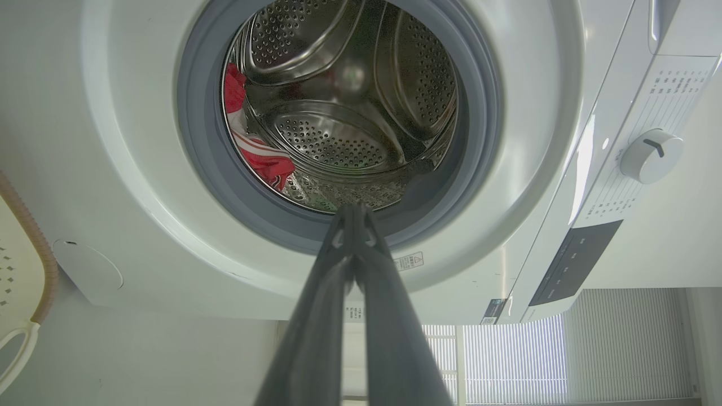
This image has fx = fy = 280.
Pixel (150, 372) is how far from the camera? 645 millimeters
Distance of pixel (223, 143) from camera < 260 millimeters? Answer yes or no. no
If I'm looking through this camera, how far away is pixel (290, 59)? 616 millimeters
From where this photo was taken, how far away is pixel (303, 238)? 385 millimeters
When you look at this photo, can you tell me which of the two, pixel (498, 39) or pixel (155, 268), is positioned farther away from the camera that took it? pixel (155, 268)
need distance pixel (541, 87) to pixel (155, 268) 539 millimeters
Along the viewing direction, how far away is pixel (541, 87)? 267 millimeters
